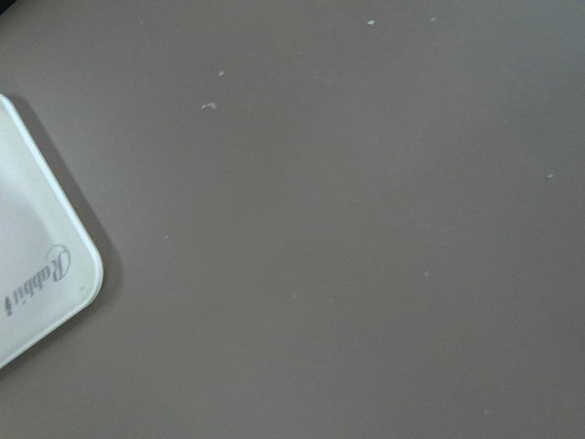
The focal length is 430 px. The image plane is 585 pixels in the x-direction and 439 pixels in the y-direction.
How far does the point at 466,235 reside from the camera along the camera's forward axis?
0.927ft

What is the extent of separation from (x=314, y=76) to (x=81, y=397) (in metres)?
0.324

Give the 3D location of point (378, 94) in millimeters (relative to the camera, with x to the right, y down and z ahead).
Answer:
(60, -89, 298)

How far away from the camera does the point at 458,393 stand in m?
0.283

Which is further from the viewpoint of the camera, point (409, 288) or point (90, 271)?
point (90, 271)

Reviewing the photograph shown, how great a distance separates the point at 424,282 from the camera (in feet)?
0.949

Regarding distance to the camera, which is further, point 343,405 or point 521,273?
point 343,405

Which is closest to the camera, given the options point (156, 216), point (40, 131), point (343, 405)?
point (343, 405)

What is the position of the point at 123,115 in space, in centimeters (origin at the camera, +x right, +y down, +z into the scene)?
(-13.9, -8.7, 34.9)

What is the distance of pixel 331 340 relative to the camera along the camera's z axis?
1.001 ft

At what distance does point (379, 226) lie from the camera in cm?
29.7

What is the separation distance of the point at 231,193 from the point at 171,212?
5.3cm

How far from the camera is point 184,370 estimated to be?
33.4 centimetres

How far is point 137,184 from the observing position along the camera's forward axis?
1.135 feet

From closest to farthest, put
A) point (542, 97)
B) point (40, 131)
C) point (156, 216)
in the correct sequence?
point (542, 97) → point (156, 216) → point (40, 131)

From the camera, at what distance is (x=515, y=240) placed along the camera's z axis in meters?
0.275

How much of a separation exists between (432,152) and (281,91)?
0.386 ft

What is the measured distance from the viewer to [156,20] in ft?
1.123

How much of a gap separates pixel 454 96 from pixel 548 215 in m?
0.098

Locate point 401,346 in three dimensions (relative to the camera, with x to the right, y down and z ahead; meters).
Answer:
(0.075, 0.085, 0.293)

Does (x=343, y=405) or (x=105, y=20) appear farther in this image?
(x=105, y=20)

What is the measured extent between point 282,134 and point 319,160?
3.4cm

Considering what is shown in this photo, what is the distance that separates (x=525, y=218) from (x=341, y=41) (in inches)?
6.84
